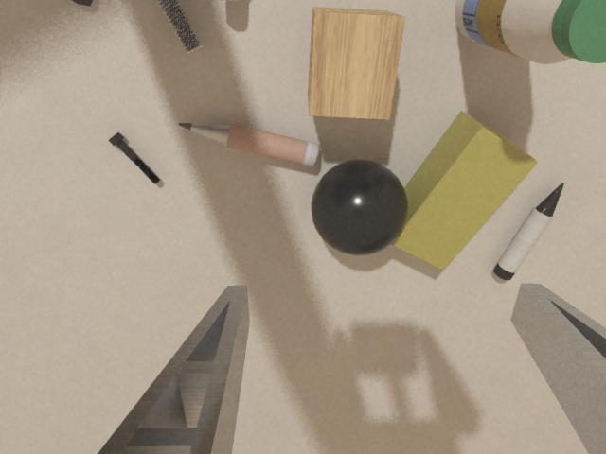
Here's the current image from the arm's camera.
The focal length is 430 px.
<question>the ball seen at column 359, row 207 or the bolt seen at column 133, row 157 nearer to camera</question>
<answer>Of the ball seen at column 359, row 207 and the bolt seen at column 133, row 157, nearest the camera position is the ball.</answer>
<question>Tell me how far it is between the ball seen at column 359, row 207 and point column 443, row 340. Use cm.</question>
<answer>Point column 443, row 340 lies at a distance from the ball seen at column 359, row 207 of about 20.9 centimeters.</answer>
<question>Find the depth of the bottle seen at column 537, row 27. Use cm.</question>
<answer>In this image, the depth of the bottle seen at column 537, row 27 is roughly 18.4 centimeters.</answer>
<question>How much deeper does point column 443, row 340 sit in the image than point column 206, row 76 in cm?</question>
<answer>With point column 206, row 76 set to zero depth, point column 443, row 340 sits at 12.0 centimeters.</answer>
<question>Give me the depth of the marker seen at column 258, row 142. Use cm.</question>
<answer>By my estimate, the marker seen at column 258, row 142 is 29.2 centimeters from the camera.</answer>
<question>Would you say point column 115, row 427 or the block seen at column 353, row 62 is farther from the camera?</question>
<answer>Checking point column 115, row 427 against the block seen at column 353, row 62, the farther from the camera turns out to be point column 115, row 427.</answer>
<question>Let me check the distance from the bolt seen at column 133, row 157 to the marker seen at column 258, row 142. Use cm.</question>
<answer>The 3D distance between the bolt seen at column 133, row 157 and the marker seen at column 258, row 142 comes to 9.3 centimeters.</answer>
